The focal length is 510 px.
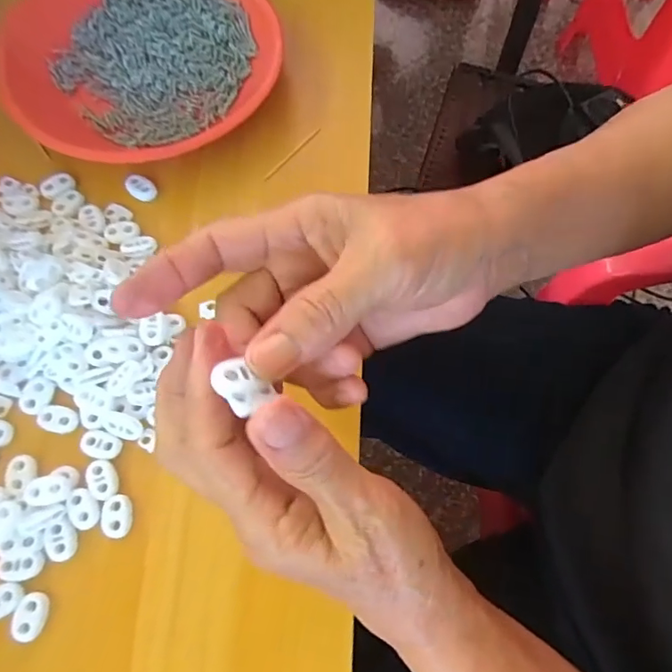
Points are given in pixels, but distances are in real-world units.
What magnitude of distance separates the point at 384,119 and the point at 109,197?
0.807 metres

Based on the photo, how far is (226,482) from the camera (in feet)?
0.618

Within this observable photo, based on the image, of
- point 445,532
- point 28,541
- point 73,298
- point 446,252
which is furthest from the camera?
point 445,532

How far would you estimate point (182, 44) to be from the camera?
1.323 feet

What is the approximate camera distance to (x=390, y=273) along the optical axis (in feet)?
0.623

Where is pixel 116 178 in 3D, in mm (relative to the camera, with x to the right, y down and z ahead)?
(-148, -106, 363)

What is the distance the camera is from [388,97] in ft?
3.517

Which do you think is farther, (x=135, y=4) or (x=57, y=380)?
(x=135, y=4)

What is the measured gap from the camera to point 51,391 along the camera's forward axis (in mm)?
312

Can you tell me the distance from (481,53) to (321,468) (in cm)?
117.0

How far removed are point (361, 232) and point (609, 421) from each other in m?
0.273

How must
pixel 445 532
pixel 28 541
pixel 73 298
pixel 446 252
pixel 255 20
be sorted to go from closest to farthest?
1. pixel 446 252
2. pixel 28 541
3. pixel 73 298
4. pixel 255 20
5. pixel 445 532

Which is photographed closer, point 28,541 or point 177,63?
point 28,541

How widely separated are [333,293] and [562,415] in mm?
286

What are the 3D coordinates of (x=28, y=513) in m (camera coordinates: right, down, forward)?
(-0.164, 0.096, 0.284)

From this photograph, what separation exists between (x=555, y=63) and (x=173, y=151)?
1.053 metres

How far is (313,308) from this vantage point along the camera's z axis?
0.187 m

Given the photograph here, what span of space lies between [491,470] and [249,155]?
12.82 inches

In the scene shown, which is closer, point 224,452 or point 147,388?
point 224,452

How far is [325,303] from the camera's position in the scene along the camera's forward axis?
186 mm

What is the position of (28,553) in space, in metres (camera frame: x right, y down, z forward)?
(-0.162, 0.116, 0.281)

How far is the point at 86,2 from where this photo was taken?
16.26 inches

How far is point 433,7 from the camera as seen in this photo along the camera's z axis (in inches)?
46.34
